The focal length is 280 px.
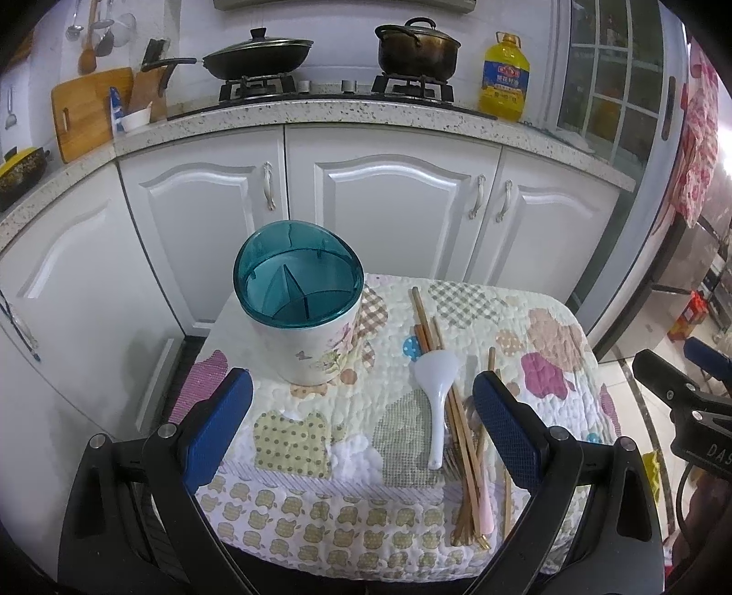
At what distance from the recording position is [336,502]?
20.7 centimetres

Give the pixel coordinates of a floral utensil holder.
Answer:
(302, 316)

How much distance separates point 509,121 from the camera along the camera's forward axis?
754 millimetres

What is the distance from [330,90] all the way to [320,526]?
1.133m

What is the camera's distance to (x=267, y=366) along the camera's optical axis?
0.314 m

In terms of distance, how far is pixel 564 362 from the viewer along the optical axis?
0.330m

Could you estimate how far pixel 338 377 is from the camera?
12.25 inches

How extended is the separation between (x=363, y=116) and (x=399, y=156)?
113mm

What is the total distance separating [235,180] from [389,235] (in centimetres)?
35.9

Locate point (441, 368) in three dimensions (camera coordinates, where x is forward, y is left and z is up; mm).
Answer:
(299, -88, -76)

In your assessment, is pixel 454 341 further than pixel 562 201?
No

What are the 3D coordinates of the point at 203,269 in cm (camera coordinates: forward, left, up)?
(67.3, 42.7, 8.2)

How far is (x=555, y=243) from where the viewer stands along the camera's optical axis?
632 mm

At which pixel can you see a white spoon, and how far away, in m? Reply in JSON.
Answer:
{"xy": [437, 389], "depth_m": 0.285}

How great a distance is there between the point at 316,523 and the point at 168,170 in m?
0.685

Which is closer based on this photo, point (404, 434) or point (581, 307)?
point (404, 434)

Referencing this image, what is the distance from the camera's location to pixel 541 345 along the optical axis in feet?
1.166

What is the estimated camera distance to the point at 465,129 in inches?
16.96

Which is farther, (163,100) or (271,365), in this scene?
(163,100)
